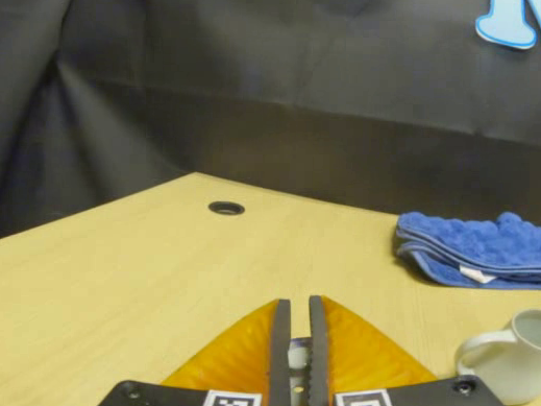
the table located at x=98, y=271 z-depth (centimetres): 30
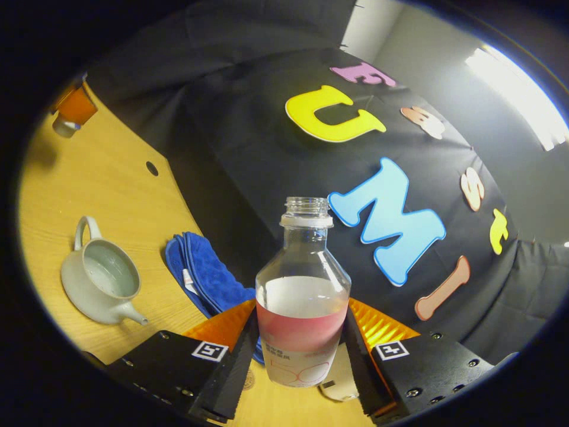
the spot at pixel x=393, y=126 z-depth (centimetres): 59
